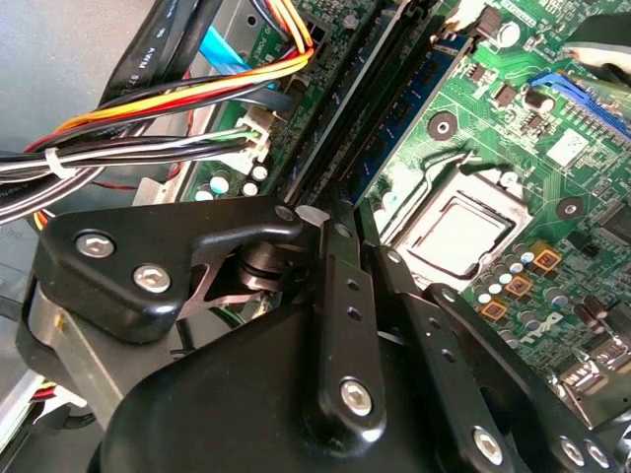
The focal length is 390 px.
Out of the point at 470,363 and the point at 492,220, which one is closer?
the point at 470,363

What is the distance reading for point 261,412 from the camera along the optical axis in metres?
0.063

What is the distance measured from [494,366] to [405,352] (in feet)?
0.091

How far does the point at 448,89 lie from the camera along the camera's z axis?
151 millimetres

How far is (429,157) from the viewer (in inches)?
6.50

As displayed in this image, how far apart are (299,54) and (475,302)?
0.493ft

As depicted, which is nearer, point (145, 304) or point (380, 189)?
point (145, 304)

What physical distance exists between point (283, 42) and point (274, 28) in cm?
3.4

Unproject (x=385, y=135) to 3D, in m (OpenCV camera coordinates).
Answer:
(0.028, -0.038, 0.150)

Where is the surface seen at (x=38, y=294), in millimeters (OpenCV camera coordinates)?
(-52, 11, 73)

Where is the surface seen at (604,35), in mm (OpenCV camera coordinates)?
(79, -54, 105)

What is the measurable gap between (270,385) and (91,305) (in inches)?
1.37

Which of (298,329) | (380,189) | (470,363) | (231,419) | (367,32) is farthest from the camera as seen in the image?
(380,189)

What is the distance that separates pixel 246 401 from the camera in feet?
0.210

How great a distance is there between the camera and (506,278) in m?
0.190

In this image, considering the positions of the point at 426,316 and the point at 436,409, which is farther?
the point at 426,316

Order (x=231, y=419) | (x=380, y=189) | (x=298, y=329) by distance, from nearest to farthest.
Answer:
(x=231, y=419), (x=298, y=329), (x=380, y=189)

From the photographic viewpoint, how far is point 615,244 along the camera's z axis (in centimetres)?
18.7

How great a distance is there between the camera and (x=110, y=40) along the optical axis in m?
0.158

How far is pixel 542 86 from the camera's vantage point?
5.86 inches

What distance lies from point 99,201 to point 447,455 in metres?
0.187

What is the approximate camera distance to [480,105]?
0.506 ft
